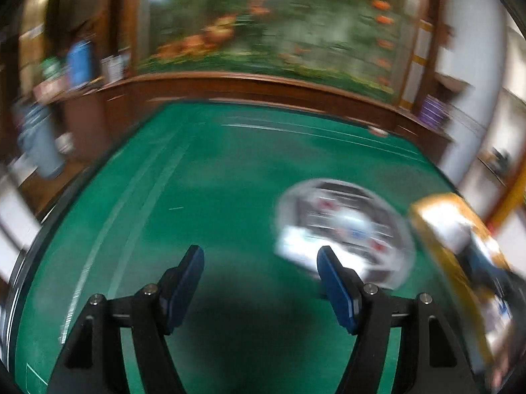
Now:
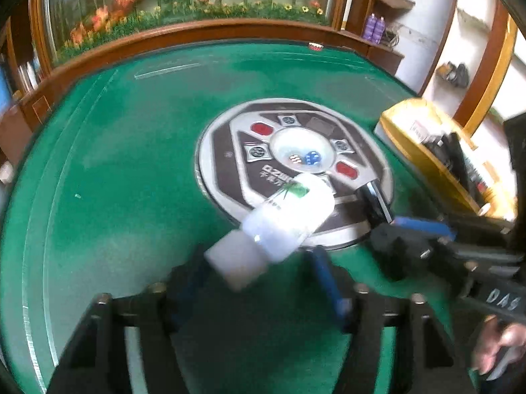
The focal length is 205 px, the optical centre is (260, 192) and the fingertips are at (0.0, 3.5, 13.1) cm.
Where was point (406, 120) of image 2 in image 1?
[436, 213]
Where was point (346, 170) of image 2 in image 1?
[380, 247]
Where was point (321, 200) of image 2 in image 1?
[358, 262]
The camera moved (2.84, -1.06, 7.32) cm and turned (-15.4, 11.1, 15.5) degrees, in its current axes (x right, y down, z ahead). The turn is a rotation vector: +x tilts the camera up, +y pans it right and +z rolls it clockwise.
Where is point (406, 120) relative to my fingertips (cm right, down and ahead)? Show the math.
Match in image 1: (436, 213)
Lens distortion: too large to triangulate
Depth ≈ 22.6 cm
Right of the camera ≈ 20.9 cm
Down from the camera ≈ -10.3 cm
Offset = (right, down, depth) − fingertips = (20.9, -10.3, 22.6) − (0.0, 3.5, 13.1) = (20.9, -13.8, 9.5) cm
Between the fingers? no
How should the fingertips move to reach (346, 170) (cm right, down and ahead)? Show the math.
Match in image 1: (380, 247)
Lens distortion: too large to triangulate
Depth ≈ 18.3 cm
Right of the camera ≈ 8.3 cm
Down from the camera ≈ -2.1 cm
Offset = (right, down, depth) − fingertips = (8.3, -2.1, 18.3) − (0.0, 3.5, 13.1) = (8.3, -5.6, 5.2) cm
Between the fingers? no
